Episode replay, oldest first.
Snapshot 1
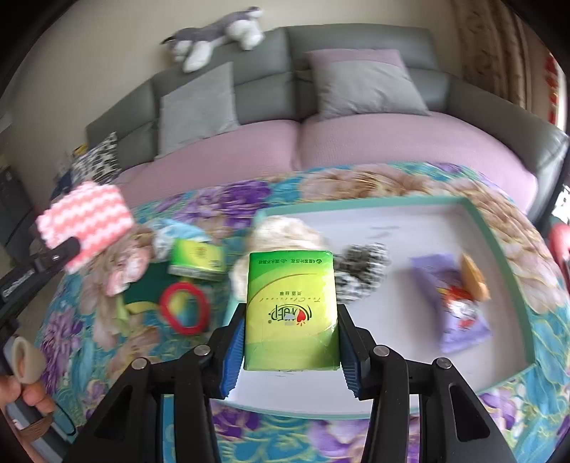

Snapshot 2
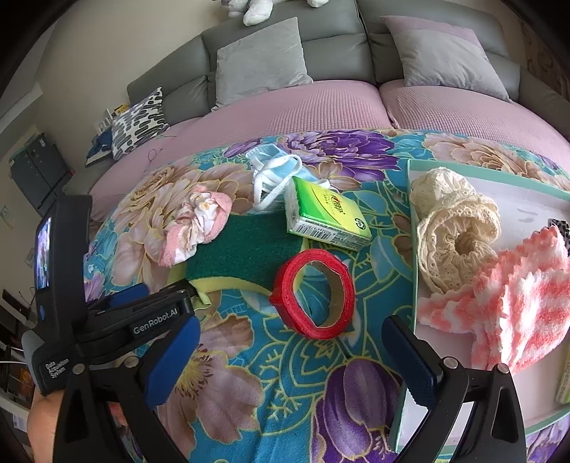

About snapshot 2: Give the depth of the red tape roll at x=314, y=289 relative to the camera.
16.4 centimeters

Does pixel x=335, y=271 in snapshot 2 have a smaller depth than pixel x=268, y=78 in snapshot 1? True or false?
true

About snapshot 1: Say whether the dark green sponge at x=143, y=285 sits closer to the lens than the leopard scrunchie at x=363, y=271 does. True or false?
false

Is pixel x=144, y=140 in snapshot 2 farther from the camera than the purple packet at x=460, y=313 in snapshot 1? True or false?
true

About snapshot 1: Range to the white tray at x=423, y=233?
23.3 centimeters

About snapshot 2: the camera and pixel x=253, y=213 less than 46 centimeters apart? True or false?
true

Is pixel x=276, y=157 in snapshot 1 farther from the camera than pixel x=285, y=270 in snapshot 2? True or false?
true

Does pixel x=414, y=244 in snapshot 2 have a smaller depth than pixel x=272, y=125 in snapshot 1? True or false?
true

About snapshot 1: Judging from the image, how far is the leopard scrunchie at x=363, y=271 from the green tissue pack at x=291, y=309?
10.4 centimeters

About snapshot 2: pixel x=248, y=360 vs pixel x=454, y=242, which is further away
pixel x=248, y=360

